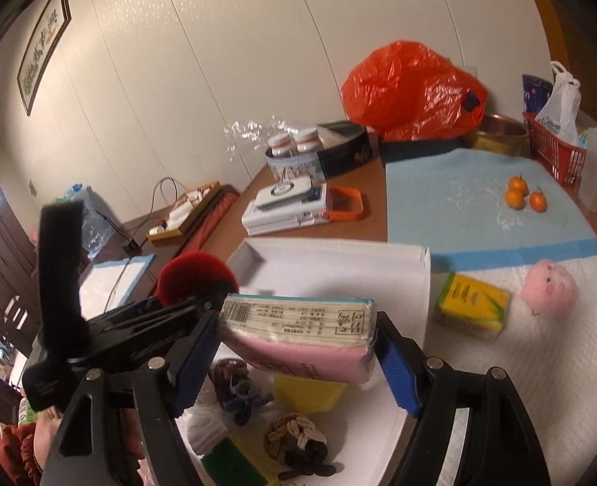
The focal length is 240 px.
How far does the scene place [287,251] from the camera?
1.071 ft

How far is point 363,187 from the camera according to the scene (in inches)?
16.91

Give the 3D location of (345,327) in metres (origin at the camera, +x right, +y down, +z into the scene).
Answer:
(0.018, 0.031, 0.085)

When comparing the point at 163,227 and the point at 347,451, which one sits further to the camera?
the point at 163,227

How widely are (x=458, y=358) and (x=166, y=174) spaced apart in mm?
1132

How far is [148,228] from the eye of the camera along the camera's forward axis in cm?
89.9

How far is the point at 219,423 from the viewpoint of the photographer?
0.153m

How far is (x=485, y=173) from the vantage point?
34.0 cm

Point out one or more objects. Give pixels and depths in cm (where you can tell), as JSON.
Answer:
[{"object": "knotted rope ball", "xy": [294, 442]}, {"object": "yellow sponge", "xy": [309, 392], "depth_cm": 16.9}, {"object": "yellow pack", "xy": [471, 310], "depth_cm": 17.0}, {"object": "pink tissue pack", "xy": [301, 321], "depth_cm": 9.2}, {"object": "pink plush", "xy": [547, 289]}, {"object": "green sponge", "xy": [234, 471]}]

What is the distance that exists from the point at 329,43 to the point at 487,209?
57.2 cm

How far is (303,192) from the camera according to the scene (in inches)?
14.48

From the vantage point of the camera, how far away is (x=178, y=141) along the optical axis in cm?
80.3

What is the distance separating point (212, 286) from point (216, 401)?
0.112m

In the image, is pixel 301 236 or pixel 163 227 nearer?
pixel 301 236

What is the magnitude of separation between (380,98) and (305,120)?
1.102 feet

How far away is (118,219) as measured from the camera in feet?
4.054

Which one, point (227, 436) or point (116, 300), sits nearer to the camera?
point (227, 436)

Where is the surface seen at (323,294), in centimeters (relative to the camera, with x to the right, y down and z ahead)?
(2.9, 6.0, 27.7)
